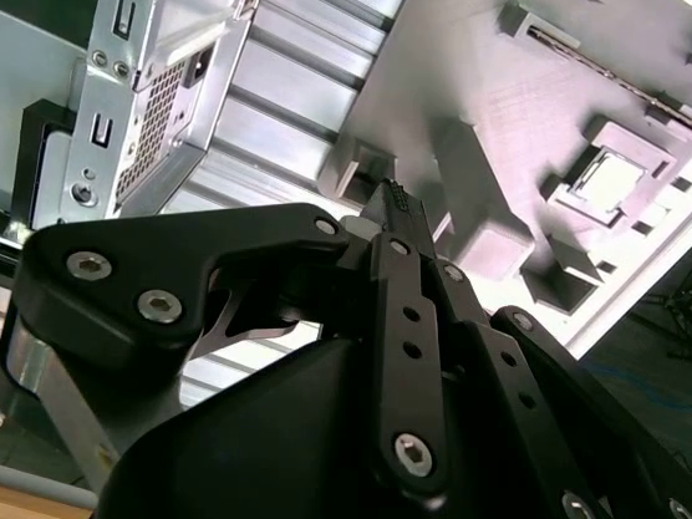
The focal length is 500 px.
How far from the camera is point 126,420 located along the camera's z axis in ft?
0.233

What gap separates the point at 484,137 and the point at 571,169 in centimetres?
6.6

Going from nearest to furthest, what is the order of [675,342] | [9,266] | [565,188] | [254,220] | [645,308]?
1. [254,220]
2. [9,266]
3. [565,188]
4. [645,308]
5. [675,342]

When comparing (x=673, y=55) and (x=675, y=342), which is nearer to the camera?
(x=673, y=55)

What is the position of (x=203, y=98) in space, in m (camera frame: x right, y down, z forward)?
(-0.091, -0.103, 0.315)

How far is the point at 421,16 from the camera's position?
11.27 inches

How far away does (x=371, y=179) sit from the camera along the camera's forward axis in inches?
12.94

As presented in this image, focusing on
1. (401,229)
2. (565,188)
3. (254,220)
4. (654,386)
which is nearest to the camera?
(254,220)

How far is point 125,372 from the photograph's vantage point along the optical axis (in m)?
0.074

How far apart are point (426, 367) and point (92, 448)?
5.2cm

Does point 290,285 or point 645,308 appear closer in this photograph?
point 290,285

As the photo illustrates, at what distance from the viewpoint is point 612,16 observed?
0.278 metres

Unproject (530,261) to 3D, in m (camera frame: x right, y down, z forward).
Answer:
(0.143, 0.002, 0.378)

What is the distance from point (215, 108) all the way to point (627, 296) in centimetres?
35.0

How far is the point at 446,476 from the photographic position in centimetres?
6.6

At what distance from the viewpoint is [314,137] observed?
337mm

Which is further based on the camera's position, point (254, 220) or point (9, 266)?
point (9, 266)

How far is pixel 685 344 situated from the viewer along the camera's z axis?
1518 millimetres

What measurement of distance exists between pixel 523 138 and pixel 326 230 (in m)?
0.248

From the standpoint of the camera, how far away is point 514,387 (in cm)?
8.9

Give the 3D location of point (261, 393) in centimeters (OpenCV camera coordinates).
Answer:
(-1.2, 2.0, 7.3)

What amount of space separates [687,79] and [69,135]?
0.338 meters

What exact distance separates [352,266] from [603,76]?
266 mm
